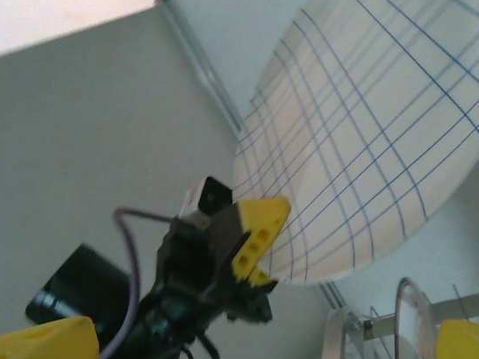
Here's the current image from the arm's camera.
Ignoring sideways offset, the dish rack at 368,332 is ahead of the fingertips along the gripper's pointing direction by 232 mm.
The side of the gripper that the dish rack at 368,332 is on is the right.
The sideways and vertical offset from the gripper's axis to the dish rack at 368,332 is 118 mm to the right and 231 mm down.
